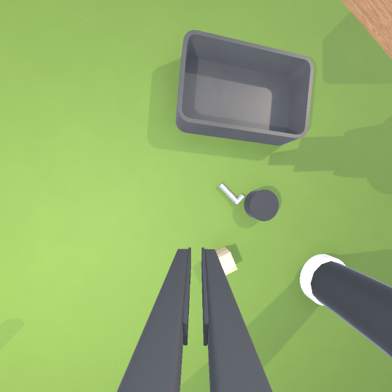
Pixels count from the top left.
Nearest to the fingers out of the tray @ (242, 90) and the hex key @ (230, 195)?

the hex key

Would the cylinder @ (261, 205) remain out ahead of the end effector after it moves 40 cm forward?

no

Can you tell me the distance from the gripper's fingers to the cube @ (226, 260)? Give it in centimetres. No need to be exact.

21 cm

Compute the lateral displacement of the cylinder @ (261, 205) from the center of the fingertips. Give it in centimetres. No need to be exact.

10 cm right

